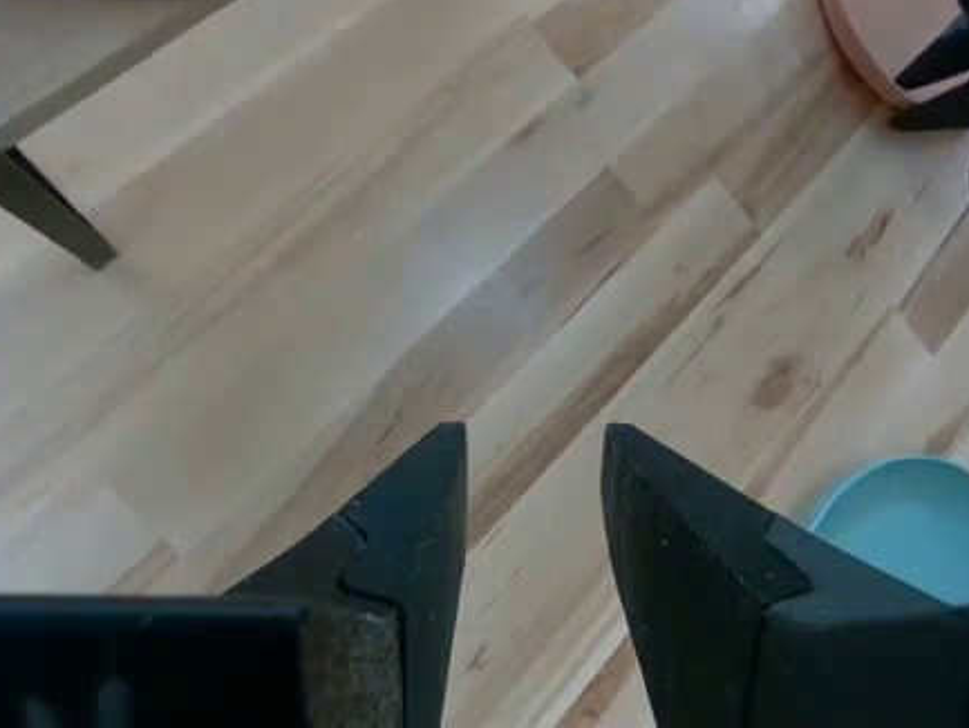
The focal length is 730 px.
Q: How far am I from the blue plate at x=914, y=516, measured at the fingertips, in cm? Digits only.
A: 40.2
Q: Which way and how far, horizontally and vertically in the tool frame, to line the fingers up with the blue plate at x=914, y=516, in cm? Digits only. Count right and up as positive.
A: 24.2, -18.8
